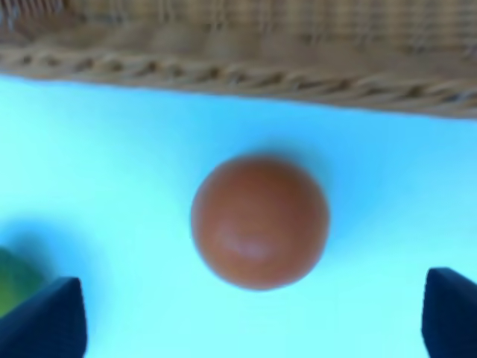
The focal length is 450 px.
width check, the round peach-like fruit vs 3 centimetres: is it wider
yes
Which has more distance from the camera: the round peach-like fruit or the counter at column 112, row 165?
The counter is the more distant one.
